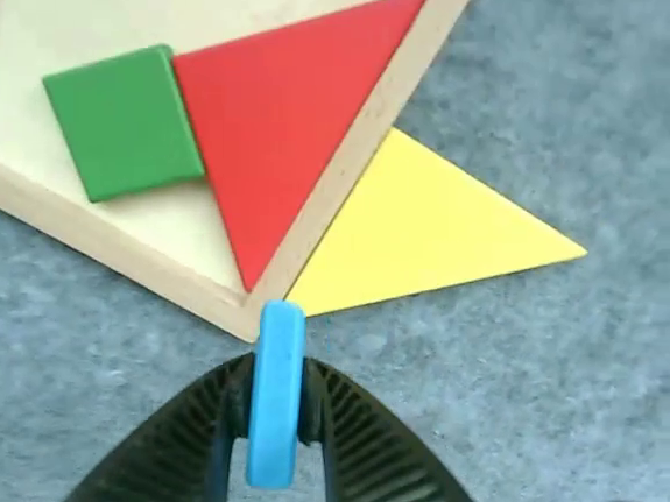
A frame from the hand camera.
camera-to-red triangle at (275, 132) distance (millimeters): 143
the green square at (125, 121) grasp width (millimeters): 34
